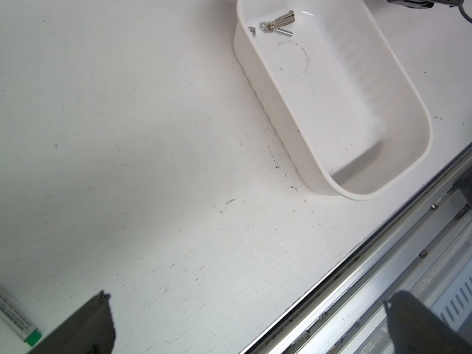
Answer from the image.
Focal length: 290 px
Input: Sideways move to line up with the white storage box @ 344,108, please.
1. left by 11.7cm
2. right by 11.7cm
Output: 2. right by 11.7cm
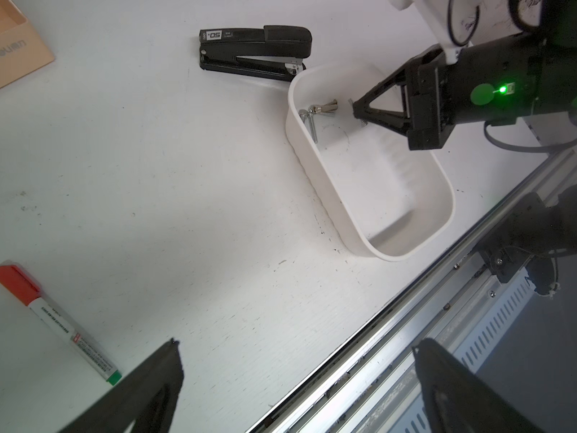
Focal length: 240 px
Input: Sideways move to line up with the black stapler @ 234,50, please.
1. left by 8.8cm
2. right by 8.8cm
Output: 1. left by 8.8cm
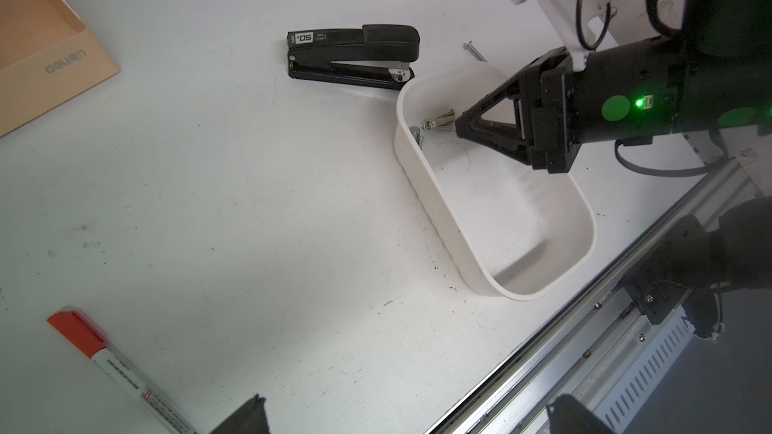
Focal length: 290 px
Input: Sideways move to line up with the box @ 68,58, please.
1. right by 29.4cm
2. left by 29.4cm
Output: 2. left by 29.4cm
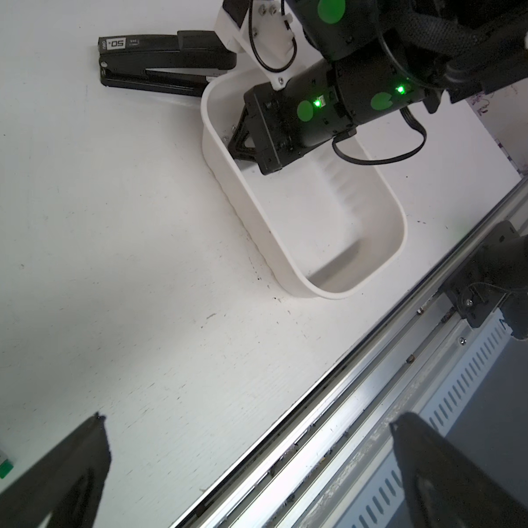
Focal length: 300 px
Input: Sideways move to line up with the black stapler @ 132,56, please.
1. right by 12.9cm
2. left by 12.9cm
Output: 2. left by 12.9cm
